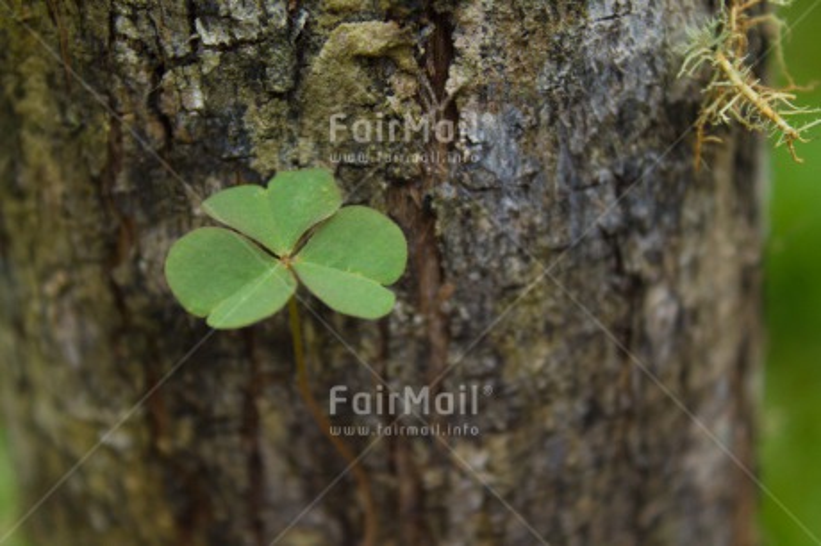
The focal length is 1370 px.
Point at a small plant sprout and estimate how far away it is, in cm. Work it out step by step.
Location: (286, 252)
Edge pixels: (166, 263), (406, 243)
Size in the image = √((406 - 166)² + (263 - 243)²) = 241 px
Real size ≈ 3.5 cm
Depth = focal length × real size / size in the image = 1370 × 3.5 / 241 = 19.9 cm
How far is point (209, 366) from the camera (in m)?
0.22
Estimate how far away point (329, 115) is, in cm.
20.0
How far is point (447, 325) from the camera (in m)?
0.21
